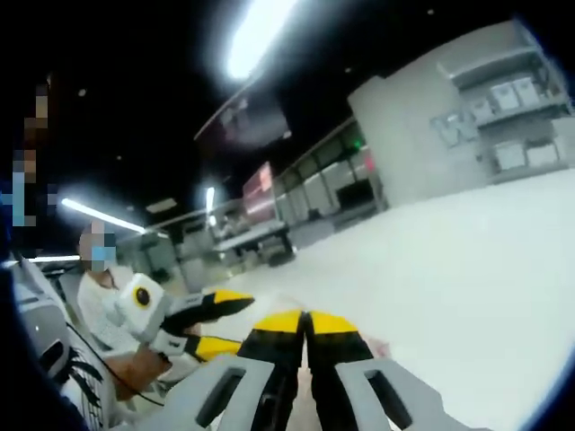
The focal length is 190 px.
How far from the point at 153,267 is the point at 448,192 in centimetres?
625.2

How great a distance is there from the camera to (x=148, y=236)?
383.4 cm

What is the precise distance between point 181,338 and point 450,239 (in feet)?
1.611

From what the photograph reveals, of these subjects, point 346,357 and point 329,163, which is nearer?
point 346,357

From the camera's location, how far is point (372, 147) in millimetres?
2875

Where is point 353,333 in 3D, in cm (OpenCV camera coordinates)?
(2.6, 5.4, 8.0)

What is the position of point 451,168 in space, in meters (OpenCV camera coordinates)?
(2.004, -0.734, 1.855)

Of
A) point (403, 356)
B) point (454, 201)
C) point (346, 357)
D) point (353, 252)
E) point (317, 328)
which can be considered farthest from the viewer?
point (454, 201)

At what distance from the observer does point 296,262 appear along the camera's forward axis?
631 millimetres

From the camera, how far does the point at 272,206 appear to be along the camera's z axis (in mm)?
742

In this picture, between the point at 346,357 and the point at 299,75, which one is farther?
the point at 299,75

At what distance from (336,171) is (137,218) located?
208.50 inches

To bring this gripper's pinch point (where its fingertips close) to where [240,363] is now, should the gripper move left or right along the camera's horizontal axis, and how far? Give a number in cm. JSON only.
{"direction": "left", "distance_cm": 3.4}

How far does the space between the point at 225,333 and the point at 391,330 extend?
254 mm

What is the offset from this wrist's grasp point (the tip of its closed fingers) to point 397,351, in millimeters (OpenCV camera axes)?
(79, 64, 3)

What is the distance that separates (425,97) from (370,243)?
271.5cm

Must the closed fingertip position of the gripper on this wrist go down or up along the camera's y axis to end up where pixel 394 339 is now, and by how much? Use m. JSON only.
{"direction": "down", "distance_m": 0.061}

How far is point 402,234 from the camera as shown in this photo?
0.500m

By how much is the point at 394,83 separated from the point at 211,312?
3351 mm

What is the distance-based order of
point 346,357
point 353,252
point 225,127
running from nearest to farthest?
1. point 346,357
2. point 353,252
3. point 225,127

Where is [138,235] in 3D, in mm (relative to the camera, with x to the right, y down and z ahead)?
(-4256, 317, 3683)

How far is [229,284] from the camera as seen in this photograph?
1.958 ft

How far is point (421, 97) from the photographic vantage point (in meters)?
1.843

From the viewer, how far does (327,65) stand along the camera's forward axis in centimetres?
220.8

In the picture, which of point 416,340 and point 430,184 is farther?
point 430,184

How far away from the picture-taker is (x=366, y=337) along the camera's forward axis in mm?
172

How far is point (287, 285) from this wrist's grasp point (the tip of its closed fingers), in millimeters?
317
